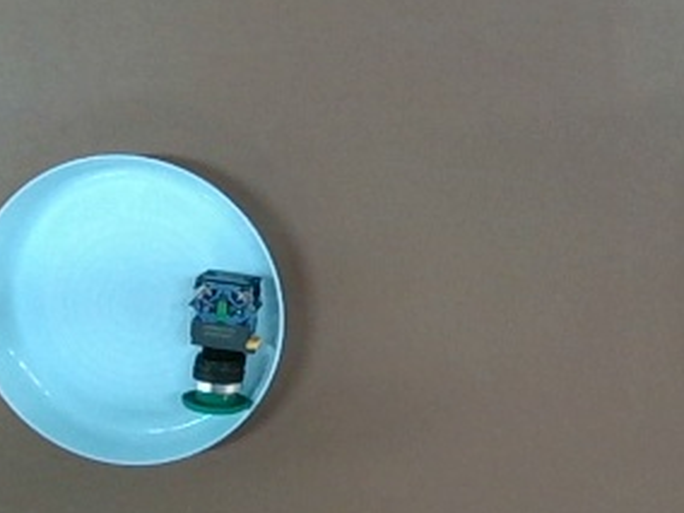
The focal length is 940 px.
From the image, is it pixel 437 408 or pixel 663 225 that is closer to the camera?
pixel 663 225

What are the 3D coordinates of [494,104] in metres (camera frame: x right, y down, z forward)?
(0.087, -0.086, 0.519)

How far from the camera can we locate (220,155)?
21.53 inches

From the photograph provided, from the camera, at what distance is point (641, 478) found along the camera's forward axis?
21.54 inches

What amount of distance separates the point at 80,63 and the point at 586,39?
11.34 inches

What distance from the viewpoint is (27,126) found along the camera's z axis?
0.56m

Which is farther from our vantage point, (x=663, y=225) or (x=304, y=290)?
(x=304, y=290)

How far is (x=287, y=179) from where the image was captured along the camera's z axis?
544mm

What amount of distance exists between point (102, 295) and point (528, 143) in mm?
266

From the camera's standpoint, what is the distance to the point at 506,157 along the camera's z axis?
0.52 meters

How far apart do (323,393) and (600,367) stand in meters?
0.17

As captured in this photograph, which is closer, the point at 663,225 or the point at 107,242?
the point at 663,225

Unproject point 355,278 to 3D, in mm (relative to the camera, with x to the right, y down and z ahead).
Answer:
(9, 12, 549)

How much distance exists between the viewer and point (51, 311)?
1.891 ft

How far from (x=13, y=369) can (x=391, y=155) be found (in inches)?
10.31

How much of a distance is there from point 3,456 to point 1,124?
20.5cm

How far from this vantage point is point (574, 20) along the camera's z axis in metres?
0.50

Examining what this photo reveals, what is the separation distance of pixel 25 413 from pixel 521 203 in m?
0.32

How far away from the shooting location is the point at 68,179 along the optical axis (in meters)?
0.55

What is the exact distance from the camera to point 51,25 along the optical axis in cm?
54.6

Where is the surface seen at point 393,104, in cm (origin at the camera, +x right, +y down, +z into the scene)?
(3.0, -8.6, 52.7)
